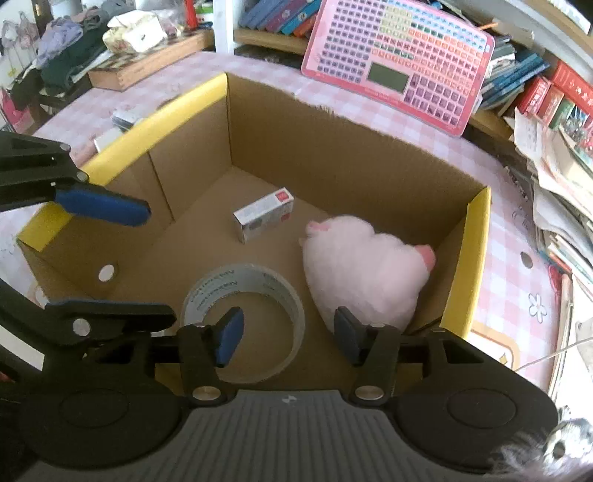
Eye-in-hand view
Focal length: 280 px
the small white-and-red carton near x=265, y=217 measured length ... 2.2 in
which nearer the small white-and-red carton near x=265, y=217 vs the pink keyboard toy near x=400, y=63 ... the small white-and-red carton
the small white-and-red carton near x=265, y=217 est. width ... 1.0 in
the pink plush near x=363, y=267 z distance from camera ... 7.0 in
